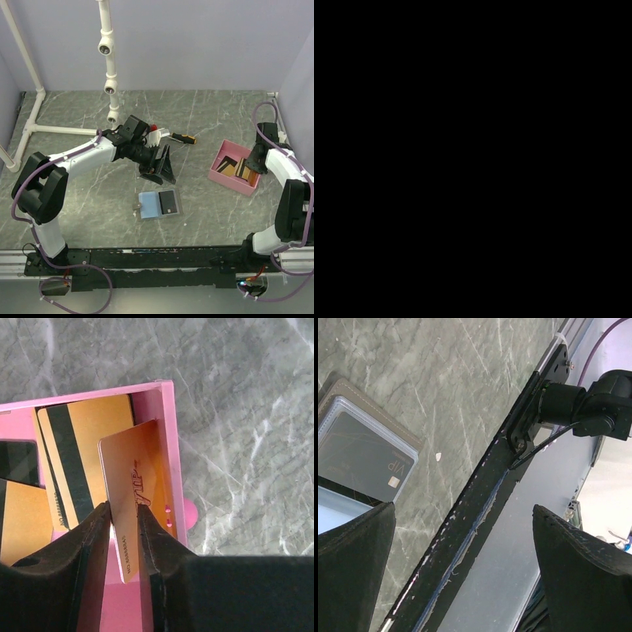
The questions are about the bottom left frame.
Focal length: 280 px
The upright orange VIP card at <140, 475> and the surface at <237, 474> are 0.08 m apart.
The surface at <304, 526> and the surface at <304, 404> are 0.09 m apart.
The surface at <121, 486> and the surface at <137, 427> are 0.03 m apart.
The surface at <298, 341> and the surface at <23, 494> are 0.19 m apart.
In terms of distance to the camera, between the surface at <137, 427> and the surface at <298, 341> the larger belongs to the surface at <298, 341>.
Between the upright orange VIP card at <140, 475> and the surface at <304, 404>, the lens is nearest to the upright orange VIP card at <140, 475>.
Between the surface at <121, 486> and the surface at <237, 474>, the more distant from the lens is the surface at <237, 474>.
